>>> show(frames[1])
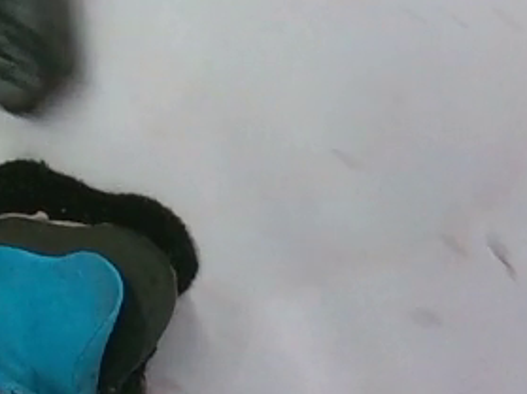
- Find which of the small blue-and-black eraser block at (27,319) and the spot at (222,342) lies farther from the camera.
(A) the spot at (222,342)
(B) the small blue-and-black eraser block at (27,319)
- A
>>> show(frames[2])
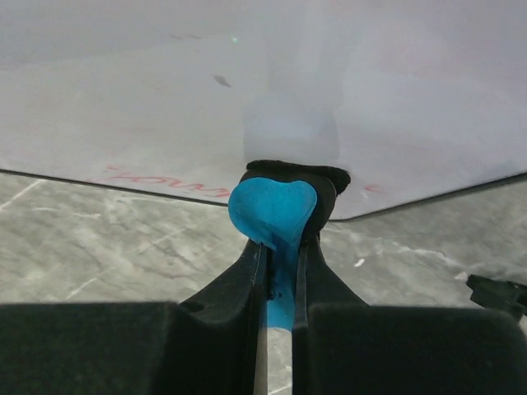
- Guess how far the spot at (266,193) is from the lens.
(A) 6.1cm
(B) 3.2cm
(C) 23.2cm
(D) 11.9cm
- D
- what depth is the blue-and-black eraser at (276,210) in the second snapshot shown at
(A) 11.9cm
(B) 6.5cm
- A
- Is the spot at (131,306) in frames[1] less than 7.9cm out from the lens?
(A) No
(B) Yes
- A
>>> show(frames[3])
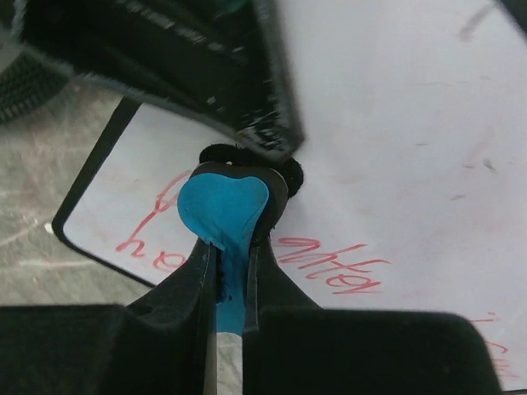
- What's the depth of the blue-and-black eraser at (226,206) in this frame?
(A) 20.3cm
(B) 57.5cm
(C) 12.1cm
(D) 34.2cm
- C
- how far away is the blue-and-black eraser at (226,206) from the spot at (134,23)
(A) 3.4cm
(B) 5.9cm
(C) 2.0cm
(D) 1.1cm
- B
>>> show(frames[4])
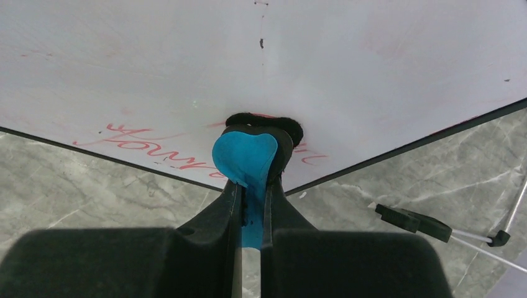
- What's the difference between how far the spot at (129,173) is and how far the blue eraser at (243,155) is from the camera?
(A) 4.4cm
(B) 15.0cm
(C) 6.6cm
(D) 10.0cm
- D
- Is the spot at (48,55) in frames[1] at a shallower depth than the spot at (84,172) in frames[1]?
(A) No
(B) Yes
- B
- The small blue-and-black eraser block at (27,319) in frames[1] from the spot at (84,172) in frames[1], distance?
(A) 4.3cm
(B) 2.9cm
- B
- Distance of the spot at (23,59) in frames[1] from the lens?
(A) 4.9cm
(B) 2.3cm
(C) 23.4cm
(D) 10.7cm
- D
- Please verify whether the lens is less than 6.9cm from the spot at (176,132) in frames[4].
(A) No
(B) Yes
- A
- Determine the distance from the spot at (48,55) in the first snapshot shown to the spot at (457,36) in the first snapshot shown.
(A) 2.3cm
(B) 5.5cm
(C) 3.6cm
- B
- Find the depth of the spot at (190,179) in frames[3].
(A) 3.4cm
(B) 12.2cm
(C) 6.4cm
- B
